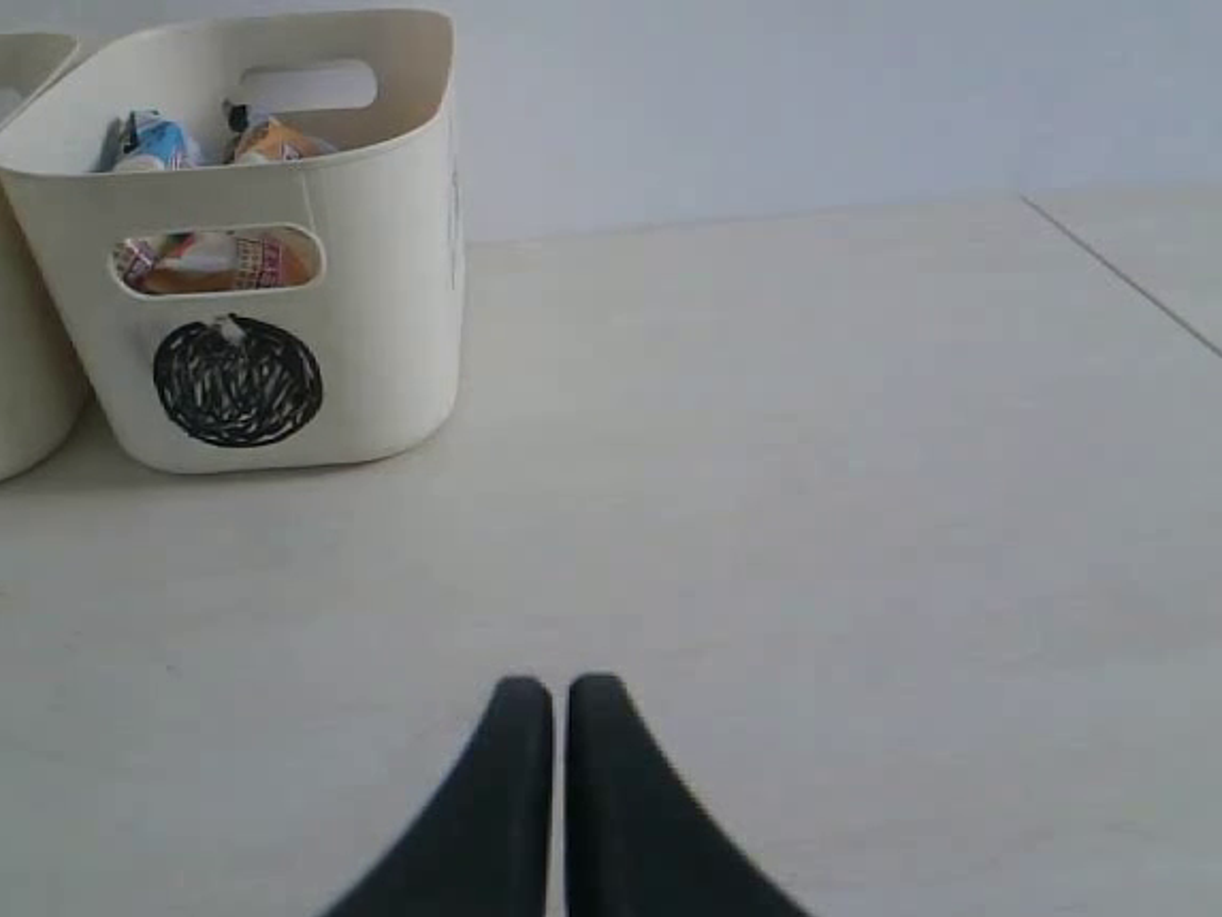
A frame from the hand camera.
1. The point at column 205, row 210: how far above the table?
12.8 centimeters.
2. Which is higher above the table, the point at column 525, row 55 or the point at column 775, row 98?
The point at column 525, row 55.
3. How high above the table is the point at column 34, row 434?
1.6 centimeters.
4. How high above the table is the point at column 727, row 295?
0.0 centimeters.
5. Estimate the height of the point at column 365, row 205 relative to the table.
12.3 centimeters.
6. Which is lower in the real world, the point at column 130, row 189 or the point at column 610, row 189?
The point at column 610, row 189.
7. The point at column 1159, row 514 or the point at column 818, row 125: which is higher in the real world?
The point at column 818, row 125.
